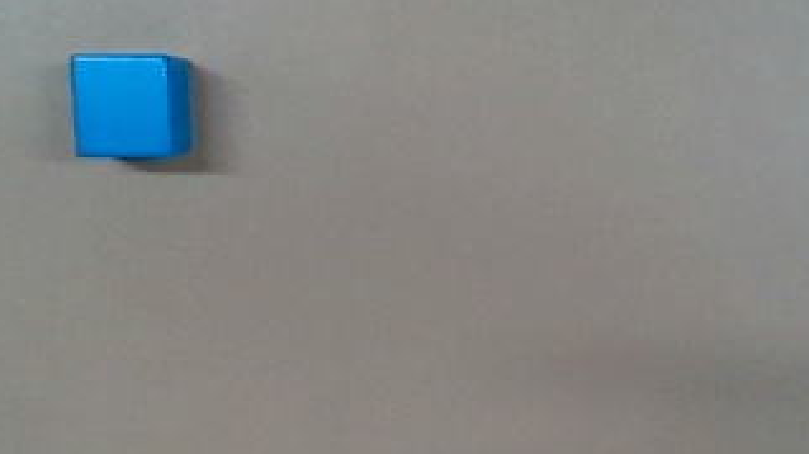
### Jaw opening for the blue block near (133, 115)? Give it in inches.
2.2 inches

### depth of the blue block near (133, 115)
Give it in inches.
18.9 inches

